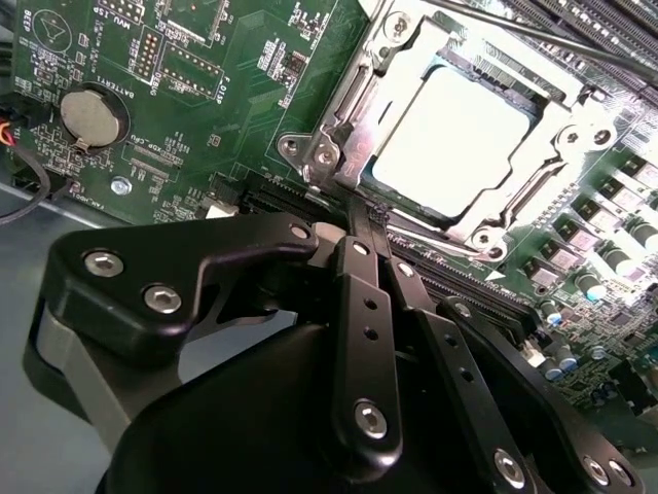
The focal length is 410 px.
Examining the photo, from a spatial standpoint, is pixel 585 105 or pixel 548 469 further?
pixel 585 105

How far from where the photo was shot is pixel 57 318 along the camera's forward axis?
0.224 feet

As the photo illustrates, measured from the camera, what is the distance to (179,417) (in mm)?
58

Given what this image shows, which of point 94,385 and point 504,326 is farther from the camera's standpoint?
point 504,326

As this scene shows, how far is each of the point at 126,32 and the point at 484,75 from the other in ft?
0.380

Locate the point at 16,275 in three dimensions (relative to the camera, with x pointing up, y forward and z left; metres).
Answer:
(-0.010, 0.132, 0.102)

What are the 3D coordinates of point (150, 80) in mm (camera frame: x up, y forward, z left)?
(56, 138, 60)

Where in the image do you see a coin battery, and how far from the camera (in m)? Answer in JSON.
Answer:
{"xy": [93, 113], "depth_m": 0.138}

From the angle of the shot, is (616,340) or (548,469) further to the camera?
(616,340)

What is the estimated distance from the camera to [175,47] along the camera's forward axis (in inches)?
5.19

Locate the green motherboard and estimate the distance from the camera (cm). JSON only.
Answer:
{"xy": [248, 73], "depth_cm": 13.5}

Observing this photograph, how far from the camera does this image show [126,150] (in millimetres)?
152

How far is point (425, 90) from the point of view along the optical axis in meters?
0.127

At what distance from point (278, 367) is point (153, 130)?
111 millimetres

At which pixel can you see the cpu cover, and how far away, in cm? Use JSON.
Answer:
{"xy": [403, 51], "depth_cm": 12.3}

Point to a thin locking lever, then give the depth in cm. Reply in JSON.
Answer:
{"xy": [572, 44], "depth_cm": 12.3}

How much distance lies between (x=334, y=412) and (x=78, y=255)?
50 millimetres

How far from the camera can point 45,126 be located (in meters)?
0.148

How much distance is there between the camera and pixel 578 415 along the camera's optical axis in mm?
91

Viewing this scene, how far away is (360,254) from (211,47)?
3.28 inches

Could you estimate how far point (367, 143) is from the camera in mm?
138
